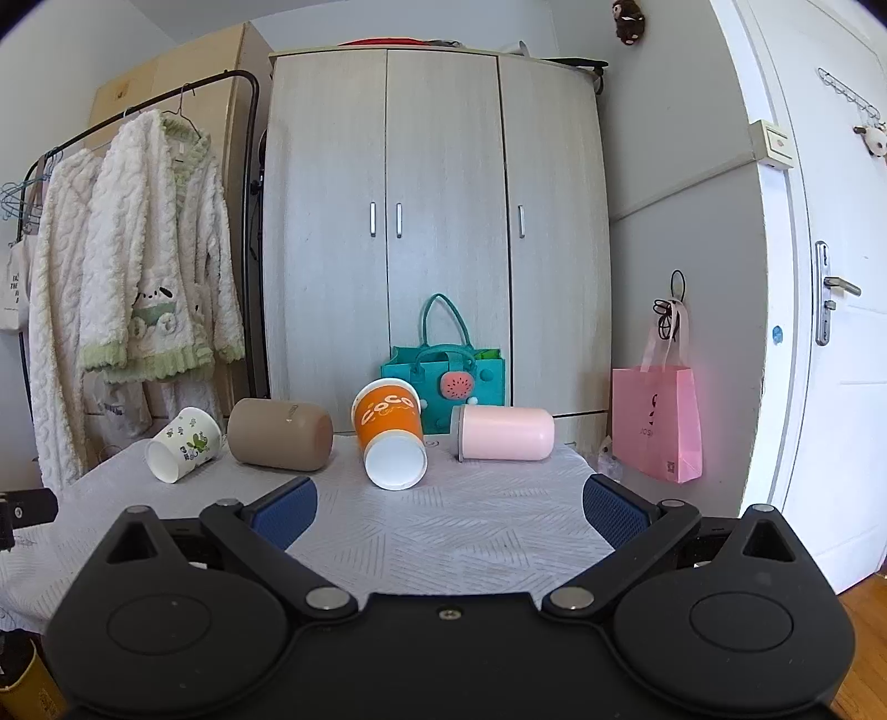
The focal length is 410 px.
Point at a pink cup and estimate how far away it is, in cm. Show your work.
Location: (485, 431)
Edges: (450, 433), (554, 431)
Span in pixels = √((554 - 450)² + (433 - 431)²) = 104 px
Real span ≈ 11.6 cm
Depth = focal length · real span / span in pixels = 410 · 11.6 / 104 = 45.7 cm
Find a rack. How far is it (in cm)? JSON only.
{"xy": [192, 86], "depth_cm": 75.2}
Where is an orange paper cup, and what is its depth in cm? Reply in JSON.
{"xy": [386, 418], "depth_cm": 41.5}
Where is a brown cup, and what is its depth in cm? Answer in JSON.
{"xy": [272, 433], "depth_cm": 40.7}
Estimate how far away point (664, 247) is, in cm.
96.7
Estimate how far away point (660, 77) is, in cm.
78.0
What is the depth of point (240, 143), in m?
1.123
